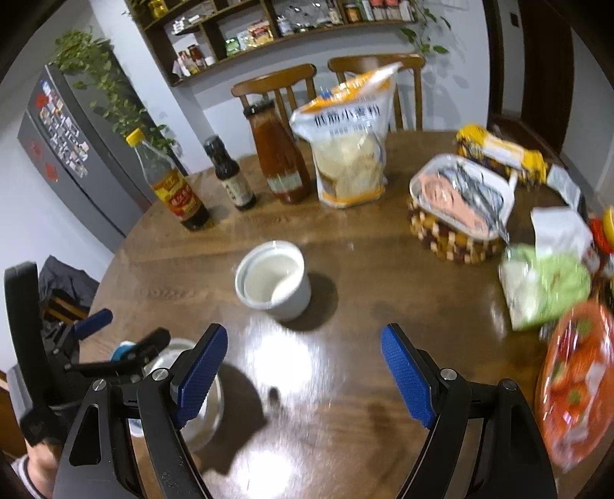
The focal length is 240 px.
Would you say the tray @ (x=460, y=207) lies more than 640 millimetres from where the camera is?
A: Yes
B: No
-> B
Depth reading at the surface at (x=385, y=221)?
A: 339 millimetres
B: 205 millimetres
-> A
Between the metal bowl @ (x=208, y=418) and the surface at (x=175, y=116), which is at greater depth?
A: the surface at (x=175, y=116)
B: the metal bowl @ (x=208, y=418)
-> A
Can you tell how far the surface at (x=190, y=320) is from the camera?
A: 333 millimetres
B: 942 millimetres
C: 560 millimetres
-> A
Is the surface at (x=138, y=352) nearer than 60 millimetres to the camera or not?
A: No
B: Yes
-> A
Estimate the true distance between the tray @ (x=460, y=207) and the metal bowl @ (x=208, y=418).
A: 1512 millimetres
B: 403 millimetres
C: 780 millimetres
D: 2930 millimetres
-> B
